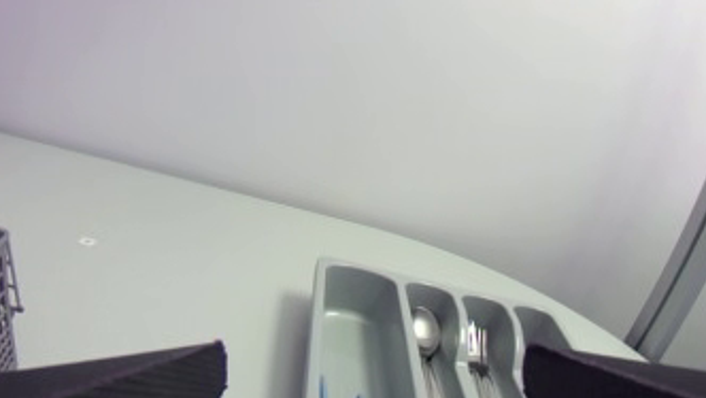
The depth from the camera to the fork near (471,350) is 486 mm.
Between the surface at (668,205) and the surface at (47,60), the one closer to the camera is the surface at (47,60).
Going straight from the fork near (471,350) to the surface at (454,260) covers 267 mm.
